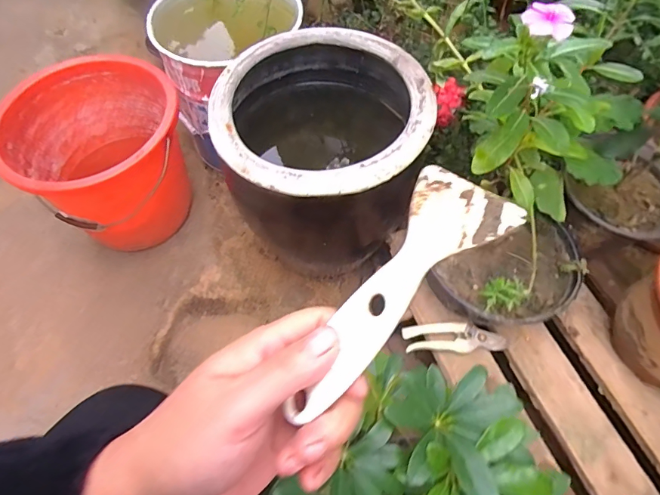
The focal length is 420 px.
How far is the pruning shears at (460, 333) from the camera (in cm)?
65.2
